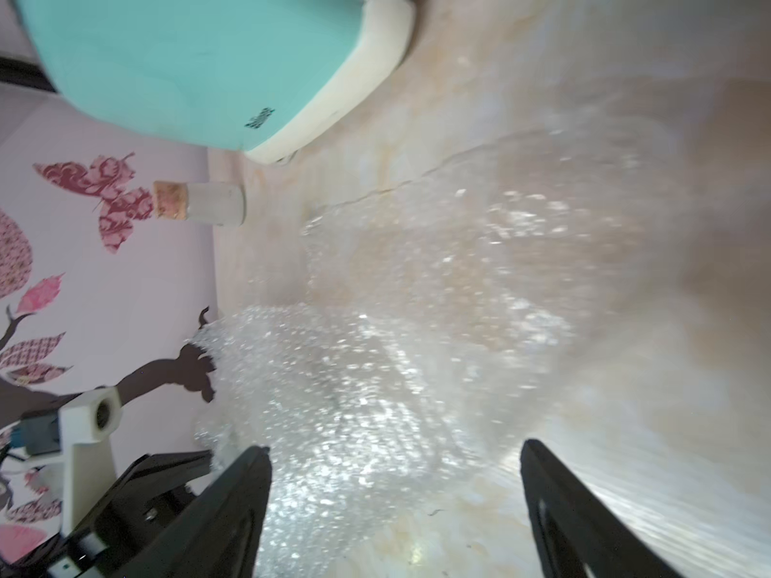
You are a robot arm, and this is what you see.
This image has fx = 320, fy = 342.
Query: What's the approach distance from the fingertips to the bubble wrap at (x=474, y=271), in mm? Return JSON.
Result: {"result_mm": 108}
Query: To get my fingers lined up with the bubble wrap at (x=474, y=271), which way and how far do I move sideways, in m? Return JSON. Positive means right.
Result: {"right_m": 0.045}
